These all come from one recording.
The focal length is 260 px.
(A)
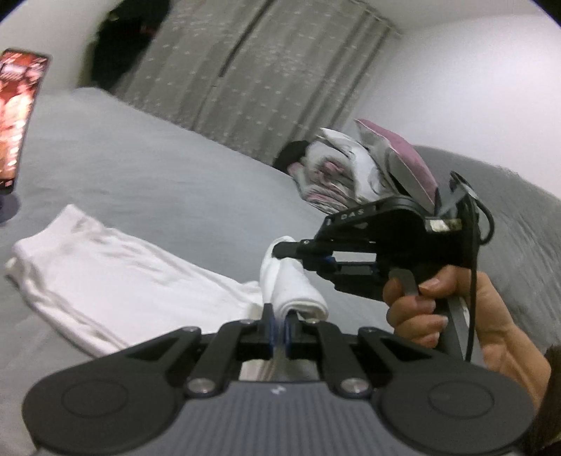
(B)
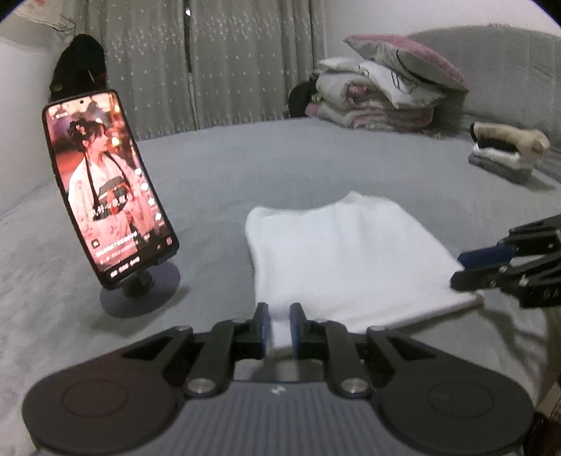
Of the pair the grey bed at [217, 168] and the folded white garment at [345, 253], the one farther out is the grey bed.
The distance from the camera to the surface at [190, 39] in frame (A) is 70 in.
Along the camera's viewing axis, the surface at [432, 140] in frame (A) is 56 in out.
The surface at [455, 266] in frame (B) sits 8 in from the camera.
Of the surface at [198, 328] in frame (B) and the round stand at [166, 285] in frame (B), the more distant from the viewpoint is the round stand at [166, 285] in frame (B).
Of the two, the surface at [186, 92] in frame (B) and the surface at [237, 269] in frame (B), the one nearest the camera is the surface at [237, 269] in frame (B).
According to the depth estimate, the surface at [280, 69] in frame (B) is 82 in from the camera.
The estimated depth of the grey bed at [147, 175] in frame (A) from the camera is 18 in.
